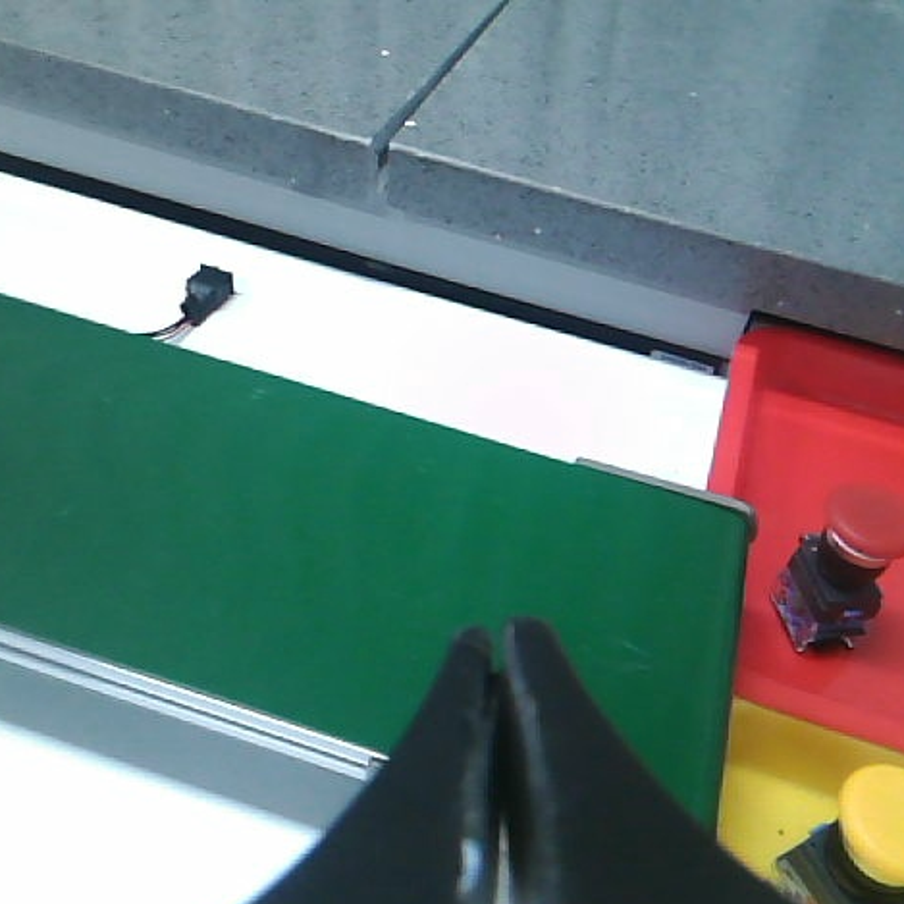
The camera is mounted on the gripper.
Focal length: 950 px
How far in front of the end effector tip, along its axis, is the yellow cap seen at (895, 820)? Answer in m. 0.141 m
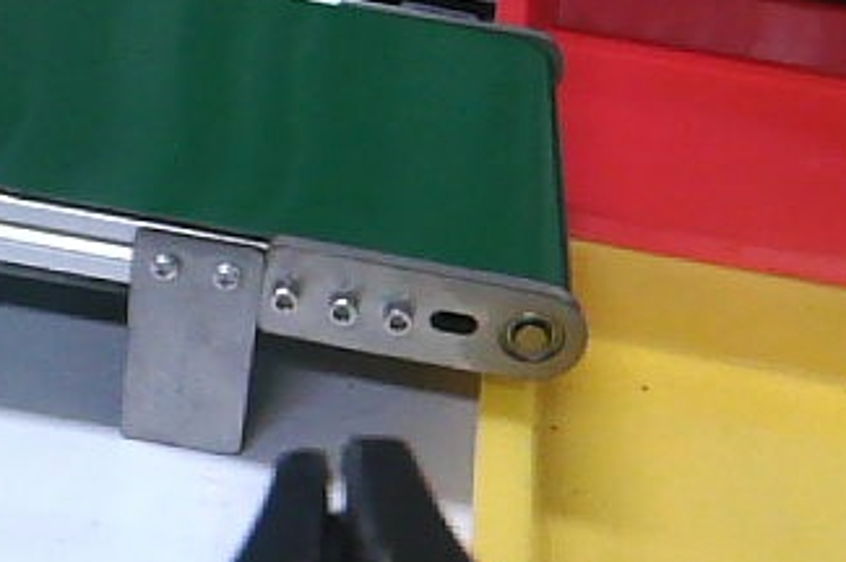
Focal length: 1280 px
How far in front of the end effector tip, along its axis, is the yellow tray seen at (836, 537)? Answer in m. 0.201 m
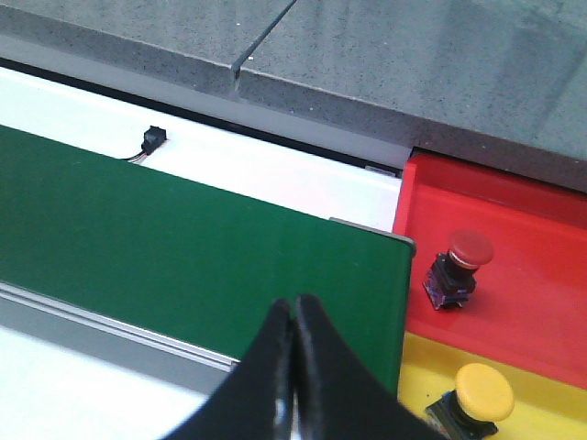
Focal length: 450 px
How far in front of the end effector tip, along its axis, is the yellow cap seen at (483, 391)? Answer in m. 0.138 m
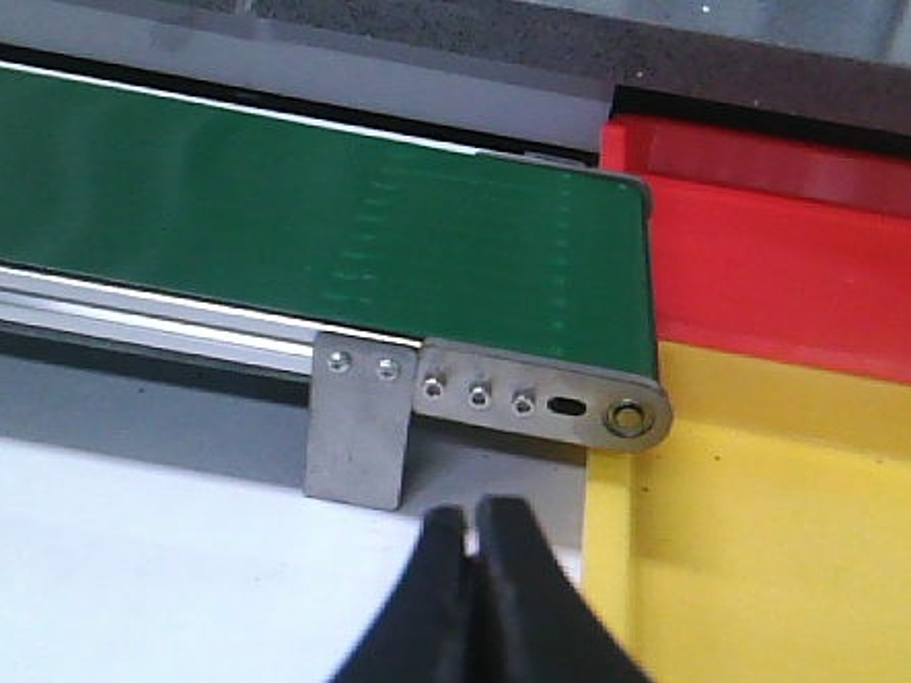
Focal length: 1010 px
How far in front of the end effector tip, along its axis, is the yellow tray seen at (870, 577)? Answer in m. 0.201 m
